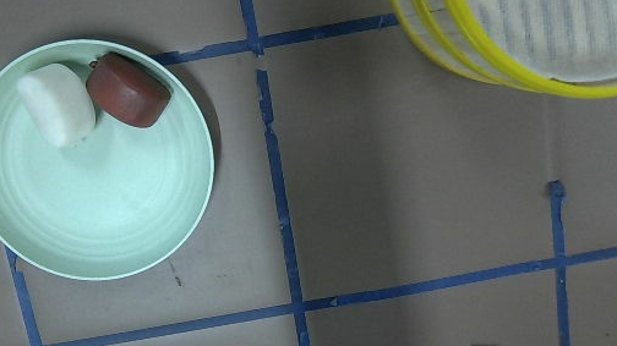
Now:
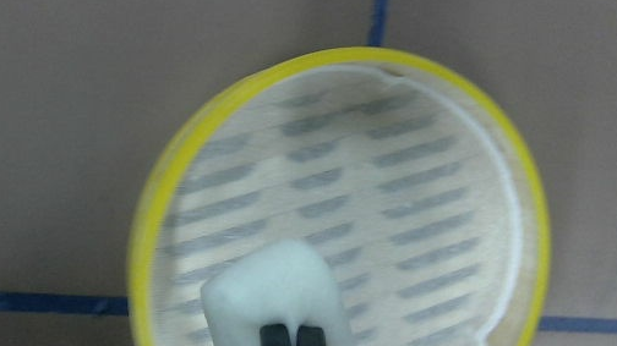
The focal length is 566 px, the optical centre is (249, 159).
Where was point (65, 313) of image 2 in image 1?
[359, 31]
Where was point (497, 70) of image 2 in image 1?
out of view
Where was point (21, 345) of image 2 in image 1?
[338, 57]
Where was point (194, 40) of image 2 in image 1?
out of view
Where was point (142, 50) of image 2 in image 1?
out of view
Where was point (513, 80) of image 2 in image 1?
out of view
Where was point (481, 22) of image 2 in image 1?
out of view
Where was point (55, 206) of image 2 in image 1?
out of view
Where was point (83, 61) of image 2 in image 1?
out of view
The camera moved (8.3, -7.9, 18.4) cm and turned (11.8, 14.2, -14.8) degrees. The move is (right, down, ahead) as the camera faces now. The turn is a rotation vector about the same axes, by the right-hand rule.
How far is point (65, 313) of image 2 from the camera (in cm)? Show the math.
Same point in image 1: (359, 31)
Lens distortion: small
With the camera's turn undone = (359, 31) rotated by (-11.8, -14.2, 14.8) degrees = (231, 163)
Shift in x = 231 − 65 = 166 px
Pixels from centre = 231 − 249 = -18 px
Depth = (focal length × move right − pixels from centre × move ahead) ÷ shift = (566 × 8.3 − (-18) × 18.4) ÷ 166 = (4697.8 − (-331.2)) ÷ 166 = 5029 ÷ 166 = 30.3 cm
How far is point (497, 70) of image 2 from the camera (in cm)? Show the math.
Same point in image 1: out of view, so can't triangulate
Depth by eye ≈ 36.4 cm
